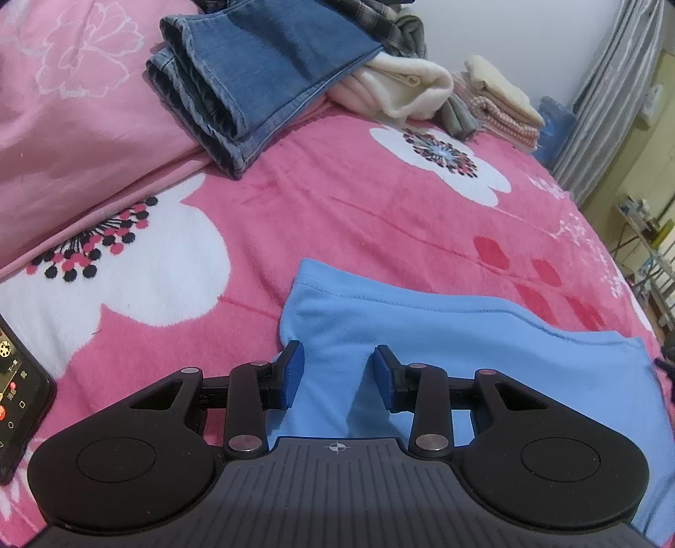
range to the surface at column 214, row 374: 13.1 cm
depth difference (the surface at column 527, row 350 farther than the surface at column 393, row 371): 7.8 cm
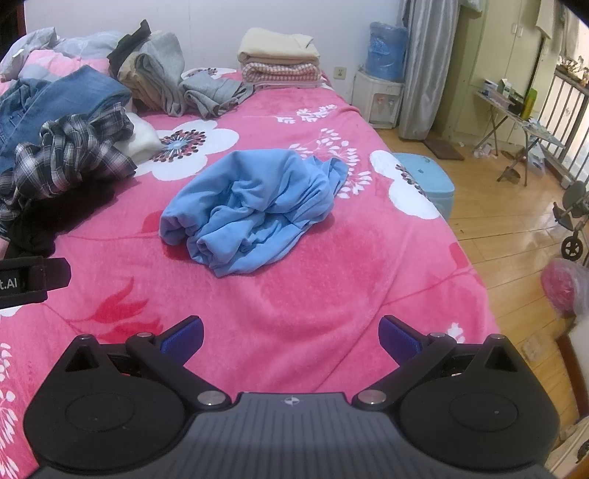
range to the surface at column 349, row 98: 161.0 cm
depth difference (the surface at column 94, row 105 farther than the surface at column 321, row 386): 14.1 cm
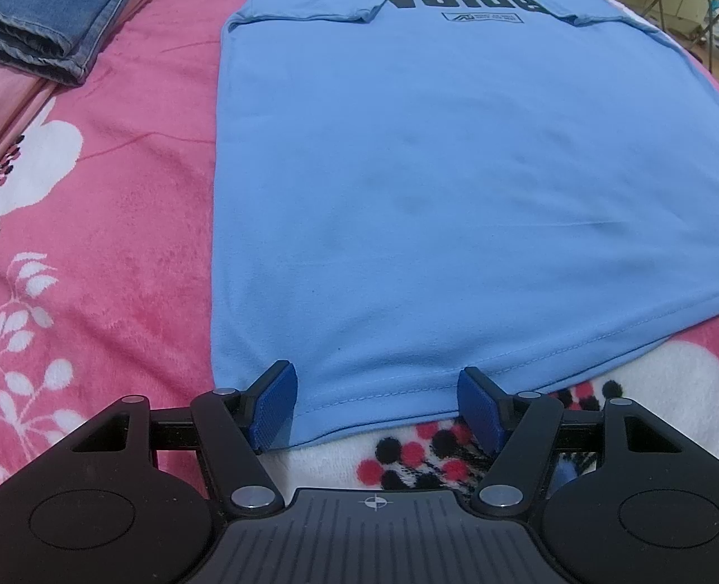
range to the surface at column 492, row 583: 4.4 cm
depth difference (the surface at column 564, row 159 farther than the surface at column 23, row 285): 5.1 cm
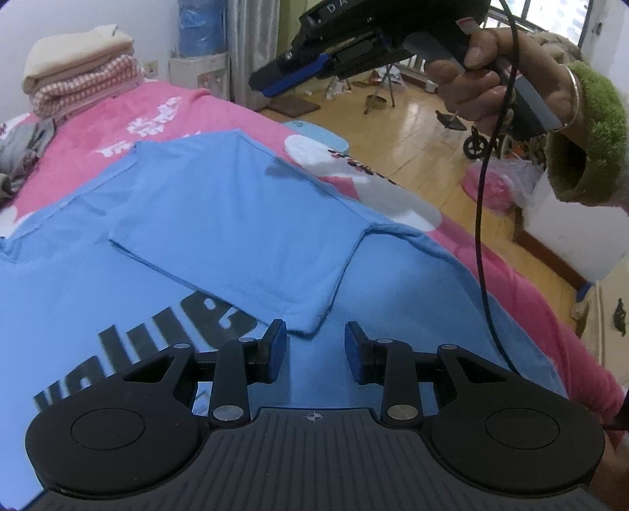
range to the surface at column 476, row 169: 109.4 cm
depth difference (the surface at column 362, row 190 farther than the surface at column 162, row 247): 7.3 cm
